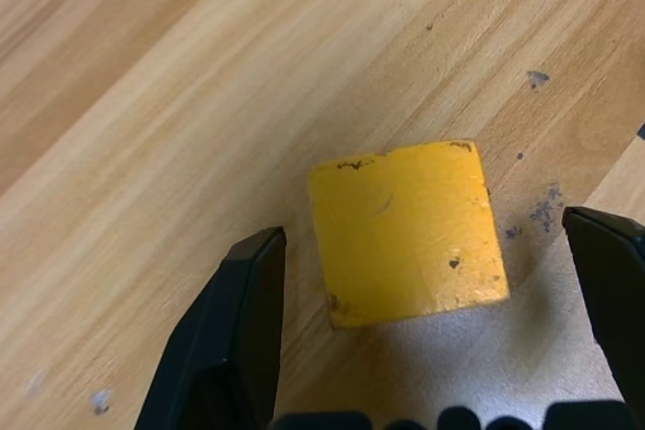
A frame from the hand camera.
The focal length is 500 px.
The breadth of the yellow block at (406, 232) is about 0.038 meters.
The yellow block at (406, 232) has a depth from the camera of 0.109 meters.
